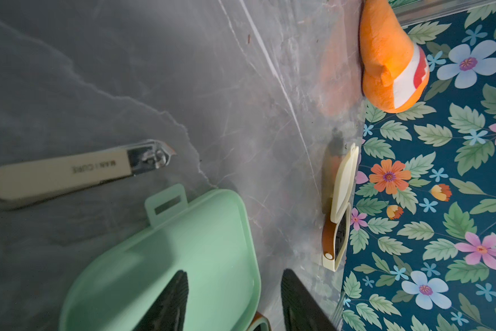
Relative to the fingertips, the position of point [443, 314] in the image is lower.
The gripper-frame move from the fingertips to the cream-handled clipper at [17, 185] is 2.8 inches to the left, 2.2 inches up and 0.4 inches back.
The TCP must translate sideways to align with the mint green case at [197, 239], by 1.0 inches to the left.
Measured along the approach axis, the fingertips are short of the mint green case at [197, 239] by 1.1 inches.
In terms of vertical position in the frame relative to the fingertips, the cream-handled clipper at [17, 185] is further up.
